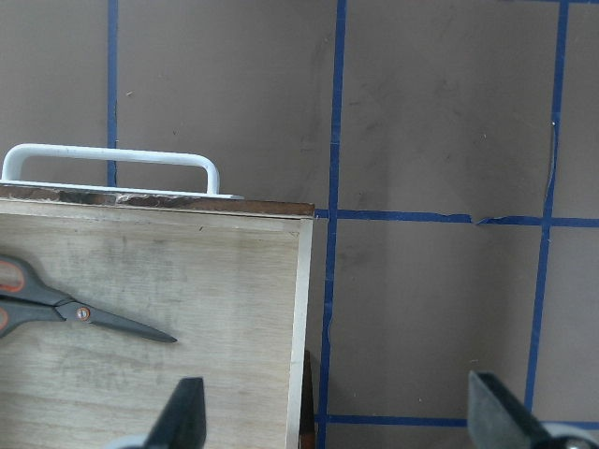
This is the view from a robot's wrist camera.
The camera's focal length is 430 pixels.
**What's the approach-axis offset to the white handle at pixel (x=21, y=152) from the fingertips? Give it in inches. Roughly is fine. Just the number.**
7

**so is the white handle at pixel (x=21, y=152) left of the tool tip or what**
yes

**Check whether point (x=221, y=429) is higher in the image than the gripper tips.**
no

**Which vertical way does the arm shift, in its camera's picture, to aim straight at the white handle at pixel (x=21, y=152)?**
up

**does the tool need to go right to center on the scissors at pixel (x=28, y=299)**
no

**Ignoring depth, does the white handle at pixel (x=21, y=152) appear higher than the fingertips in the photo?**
yes

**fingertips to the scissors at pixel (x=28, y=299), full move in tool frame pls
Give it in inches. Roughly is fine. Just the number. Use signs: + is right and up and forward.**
-9, -1, 8

